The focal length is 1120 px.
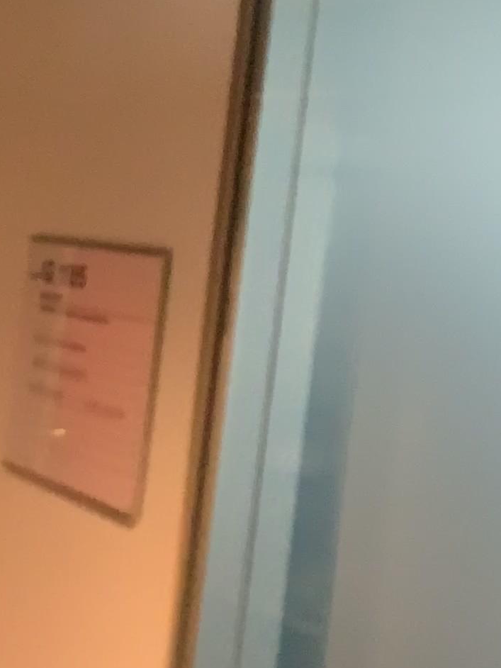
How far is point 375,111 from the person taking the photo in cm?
85

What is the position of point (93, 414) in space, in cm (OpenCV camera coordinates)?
(-13, 7, 93)

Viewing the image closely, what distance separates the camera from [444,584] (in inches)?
30.8

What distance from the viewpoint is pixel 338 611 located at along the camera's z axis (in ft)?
2.83

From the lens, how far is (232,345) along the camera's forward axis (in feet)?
2.70

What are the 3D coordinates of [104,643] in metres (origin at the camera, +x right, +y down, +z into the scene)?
(-0.12, 0.25, 0.91)

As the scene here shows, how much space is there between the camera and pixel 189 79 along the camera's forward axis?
2.81ft

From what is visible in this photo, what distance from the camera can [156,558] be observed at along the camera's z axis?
863 mm

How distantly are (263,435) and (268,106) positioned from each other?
9.7 inches

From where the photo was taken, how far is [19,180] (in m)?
1.06

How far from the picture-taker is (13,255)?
106 cm

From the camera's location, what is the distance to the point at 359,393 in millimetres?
855

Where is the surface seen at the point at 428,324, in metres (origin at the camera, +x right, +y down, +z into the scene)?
(0.13, -0.01, 0.80)
